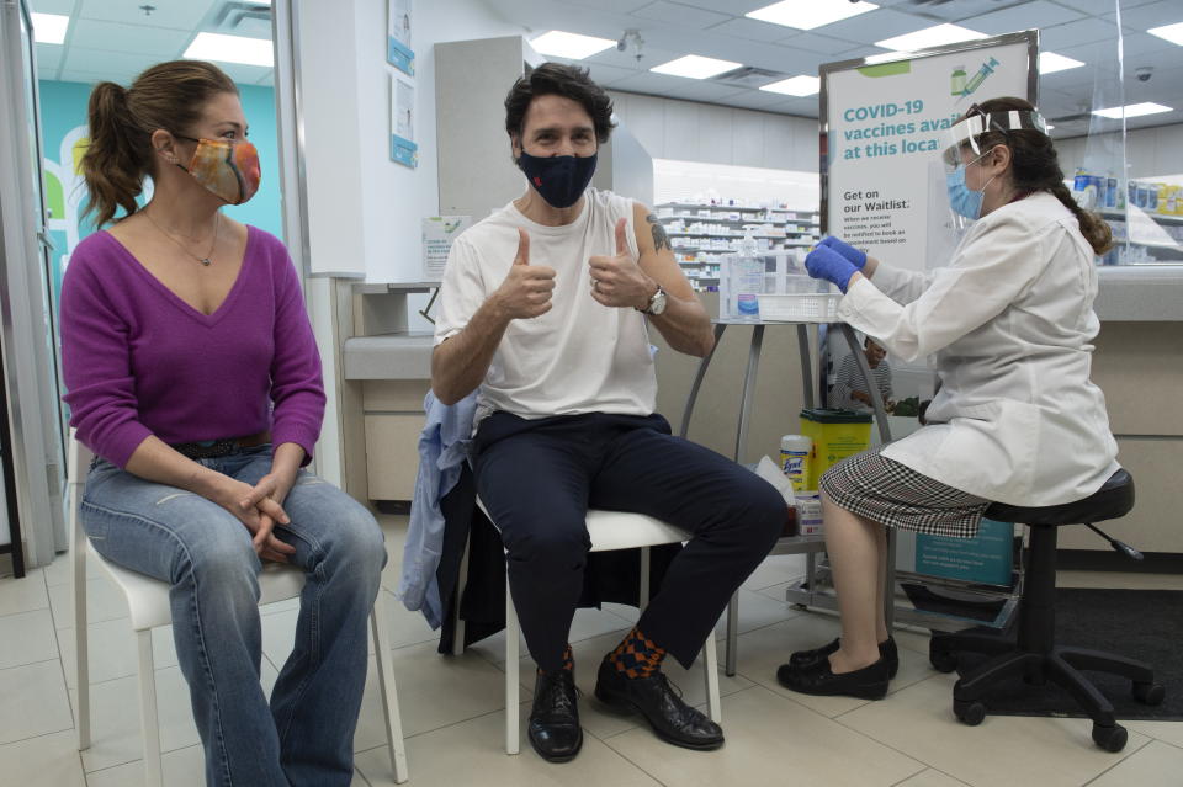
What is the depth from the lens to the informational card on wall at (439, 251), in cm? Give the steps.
Edge pixels: (437, 216), (437, 281)
Actual span across the view ≈ 29.7 cm
Span in pixels = 281 − 216 = 65 px
Focal length ≈ 840 px
Distance from the camera = focal length × actual span / span in pixels = 840 × 29.7 / 65 = 383.8 cm
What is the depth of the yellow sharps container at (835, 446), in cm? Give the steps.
Edge pixels: (815, 408), (815, 488)
Actual span across the view ≈ 22.4 cm
Span in pixels = 488 − 408 = 80 px
Distance from the camera = focal length × actual span / span in pixels = 840 × 22.4 / 80 = 235.2 cm
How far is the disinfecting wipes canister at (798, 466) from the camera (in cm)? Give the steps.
Edge pixels: (798, 434), (796, 492)
Actual span across the view ≈ 15.4 cm
Span in pixels = √((798 − 796)² + (492 − 434)²) = 58 px
Distance from the camera = focal length × actual span / span in pixels = 840 × 15.4 / 58 = 223.0 cm
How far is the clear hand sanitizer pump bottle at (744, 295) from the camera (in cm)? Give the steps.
Edge pixels: (748, 232), (747, 317)
Actual span across the view ≈ 23.1 cm
Span in pixels = √((748 − 747)² + (317 − 232)²) = 85 px
Distance from the camera = focal length × actual span / span in pixels = 840 × 23.1 / 85 = 228.3 cm
